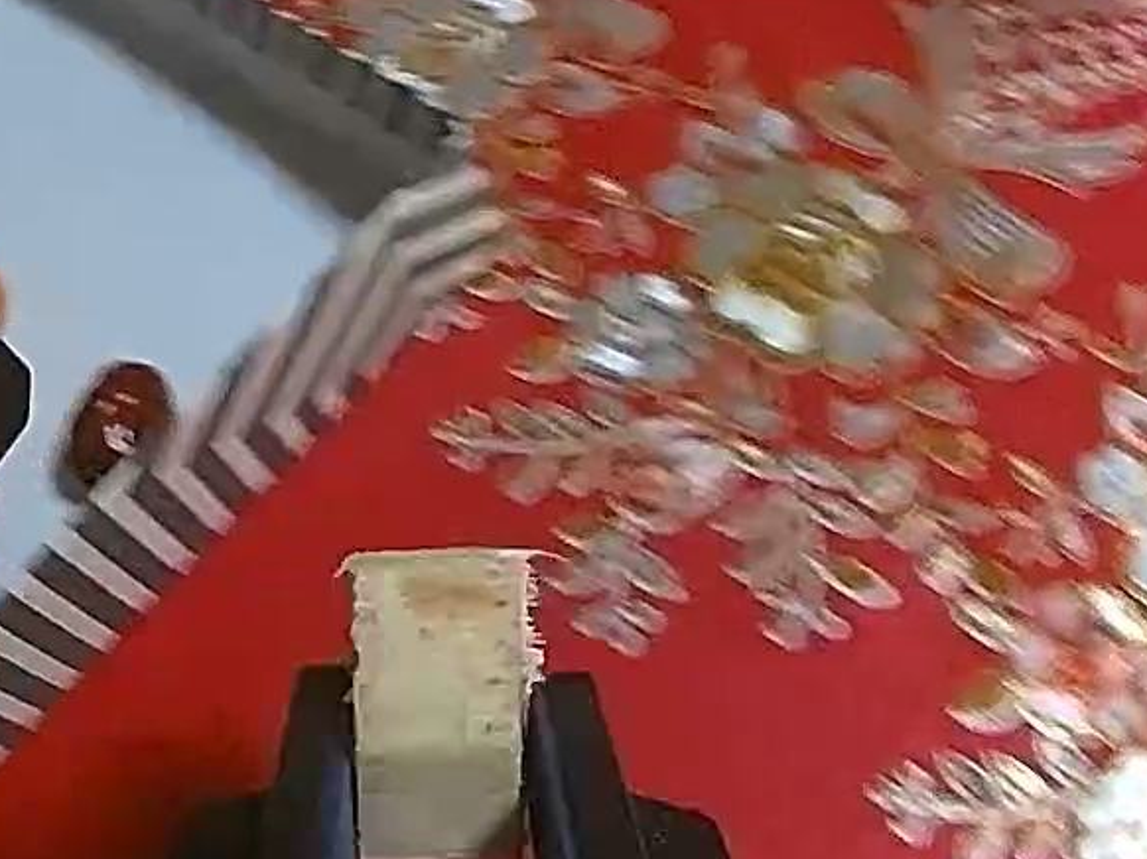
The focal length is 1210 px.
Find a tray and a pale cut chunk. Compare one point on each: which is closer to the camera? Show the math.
Tray: pixel (133, 194), depth ≈ 28.5 cm
Pale cut chunk: pixel (436, 708), depth ≈ 10.3 cm
Compare the depths: 10.3 < 28.5
Closer: pale cut chunk
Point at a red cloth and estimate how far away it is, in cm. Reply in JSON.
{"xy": [941, 454], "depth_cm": 20.5}
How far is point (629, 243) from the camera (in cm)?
24.4
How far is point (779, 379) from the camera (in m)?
0.221
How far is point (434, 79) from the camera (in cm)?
28.1
